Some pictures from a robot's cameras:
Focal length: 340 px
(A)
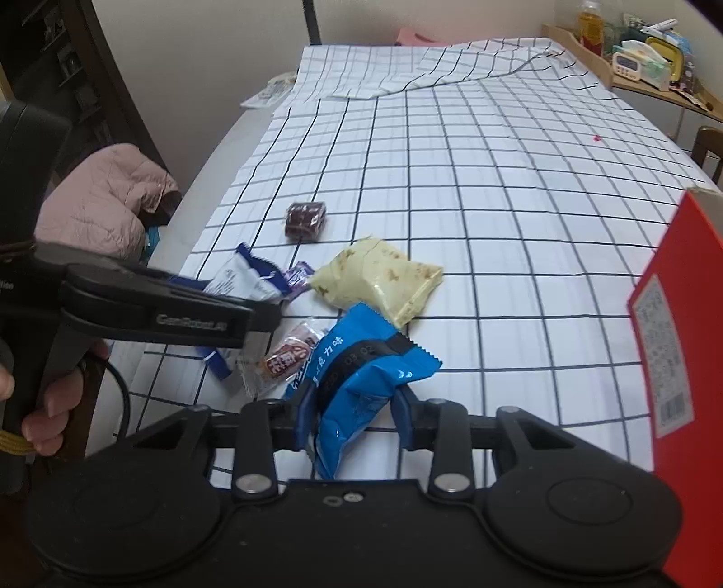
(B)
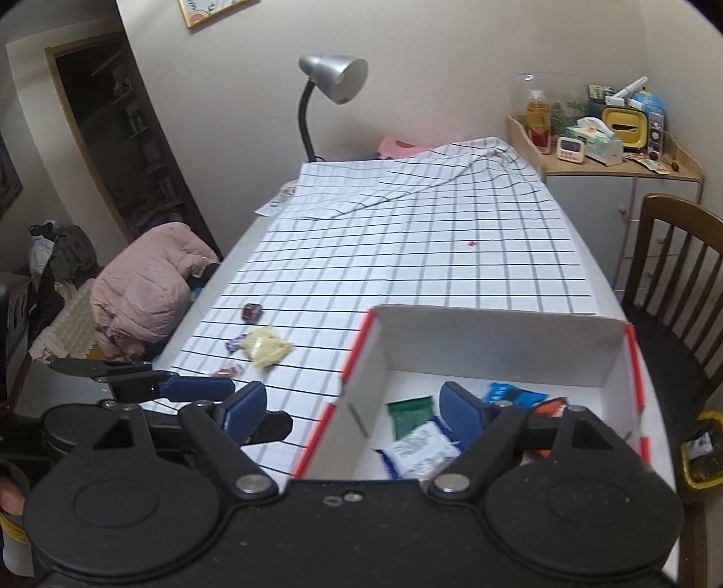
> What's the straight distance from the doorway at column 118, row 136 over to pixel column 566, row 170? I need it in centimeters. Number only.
376.0
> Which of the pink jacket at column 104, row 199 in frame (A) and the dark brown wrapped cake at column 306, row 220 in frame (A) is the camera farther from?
pink jacket
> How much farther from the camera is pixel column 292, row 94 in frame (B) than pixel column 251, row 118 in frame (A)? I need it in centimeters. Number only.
42.4
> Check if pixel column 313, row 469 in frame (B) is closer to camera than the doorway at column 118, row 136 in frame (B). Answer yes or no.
yes
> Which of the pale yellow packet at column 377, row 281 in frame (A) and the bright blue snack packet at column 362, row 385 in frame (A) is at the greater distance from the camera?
pale yellow packet
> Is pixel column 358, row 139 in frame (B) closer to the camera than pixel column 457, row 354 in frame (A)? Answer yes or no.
no
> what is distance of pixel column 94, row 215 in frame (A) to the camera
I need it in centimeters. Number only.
61.9
